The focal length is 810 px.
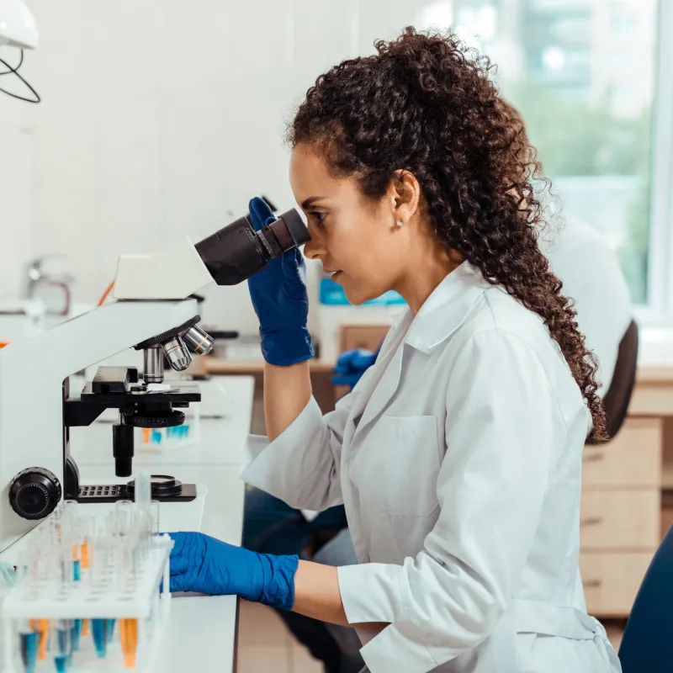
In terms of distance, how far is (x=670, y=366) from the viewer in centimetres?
267

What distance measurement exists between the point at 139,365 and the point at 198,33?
164cm

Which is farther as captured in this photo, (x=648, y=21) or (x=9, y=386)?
(x=648, y=21)

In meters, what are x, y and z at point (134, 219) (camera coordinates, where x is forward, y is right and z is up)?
(3.22, -0.80, 0.46)

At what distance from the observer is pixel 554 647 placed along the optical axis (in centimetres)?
100

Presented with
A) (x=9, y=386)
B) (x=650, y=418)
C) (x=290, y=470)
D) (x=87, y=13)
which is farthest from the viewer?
(x=87, y=13)

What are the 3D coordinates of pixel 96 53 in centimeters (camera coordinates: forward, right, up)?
(314, -93, 109)

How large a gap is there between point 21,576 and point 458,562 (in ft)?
1.50

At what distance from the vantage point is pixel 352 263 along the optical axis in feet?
3.67

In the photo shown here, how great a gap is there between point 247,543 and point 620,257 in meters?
2.34

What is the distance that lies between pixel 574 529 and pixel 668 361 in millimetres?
1954

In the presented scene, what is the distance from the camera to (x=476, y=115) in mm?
1074

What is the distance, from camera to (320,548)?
6.20 ft

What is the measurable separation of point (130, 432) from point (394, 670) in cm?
51

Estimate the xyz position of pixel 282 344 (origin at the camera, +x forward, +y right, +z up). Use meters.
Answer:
(1.38, -0.09, -0.01)

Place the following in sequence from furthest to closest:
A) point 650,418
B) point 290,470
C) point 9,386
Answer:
1. point 650,418
2. point 290,470
3. point 9,386

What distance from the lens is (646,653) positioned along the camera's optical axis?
103cm

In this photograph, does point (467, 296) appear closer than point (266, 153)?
Yes

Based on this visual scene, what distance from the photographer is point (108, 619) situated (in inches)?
29.4

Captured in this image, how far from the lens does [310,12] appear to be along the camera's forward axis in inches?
125

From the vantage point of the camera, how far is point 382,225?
1.09 m

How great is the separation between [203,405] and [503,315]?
114 cm

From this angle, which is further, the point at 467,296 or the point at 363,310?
the point at 363,310
